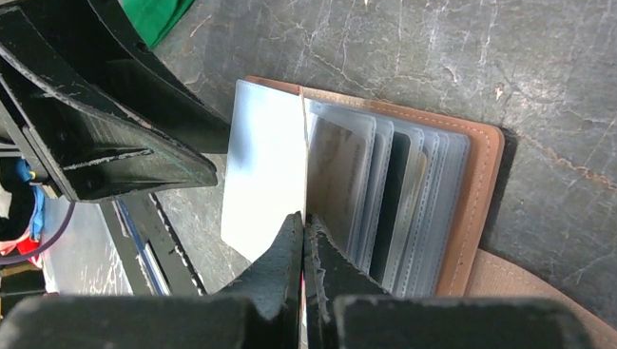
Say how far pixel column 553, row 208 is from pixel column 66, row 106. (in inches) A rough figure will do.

It's about 9 in.

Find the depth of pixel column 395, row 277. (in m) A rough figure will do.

0.14 m, roughly.

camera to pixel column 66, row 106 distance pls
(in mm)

It's roughly 211 mm from the lens.

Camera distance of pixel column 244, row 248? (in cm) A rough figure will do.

About 23 cm from the camera.

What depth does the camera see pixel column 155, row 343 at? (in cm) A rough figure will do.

Pixel column 155, row 343 sits about 3 cm away.

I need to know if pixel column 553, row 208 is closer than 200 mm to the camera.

Yes.

